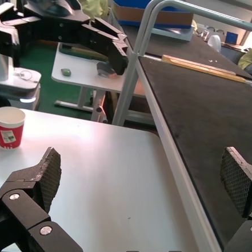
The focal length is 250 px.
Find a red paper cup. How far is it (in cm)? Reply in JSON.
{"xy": [9, 126], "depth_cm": 65.9}
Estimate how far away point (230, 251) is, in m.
0.072
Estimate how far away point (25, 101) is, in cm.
206.0
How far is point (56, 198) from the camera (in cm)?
63.5
